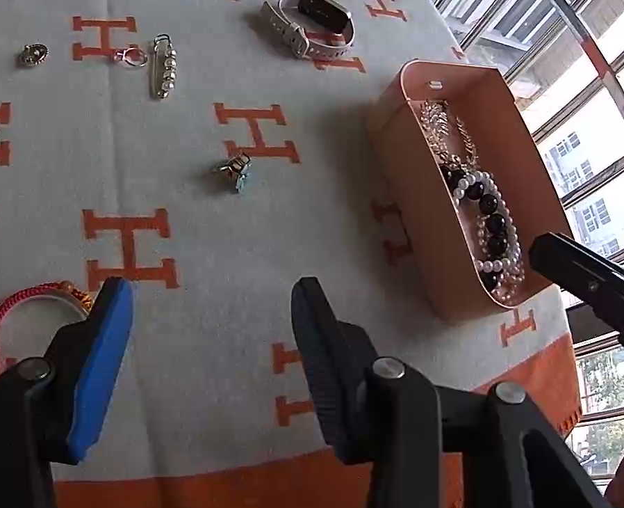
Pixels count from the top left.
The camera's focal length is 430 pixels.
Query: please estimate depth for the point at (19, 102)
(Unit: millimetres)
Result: 197mm
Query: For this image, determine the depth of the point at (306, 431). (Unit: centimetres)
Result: 21.6cm
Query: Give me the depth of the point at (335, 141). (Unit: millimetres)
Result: 281mm
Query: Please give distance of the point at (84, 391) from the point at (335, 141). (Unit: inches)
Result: 9.5in
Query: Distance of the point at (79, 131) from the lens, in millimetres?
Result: 209mm
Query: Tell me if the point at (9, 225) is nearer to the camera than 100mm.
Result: Nope
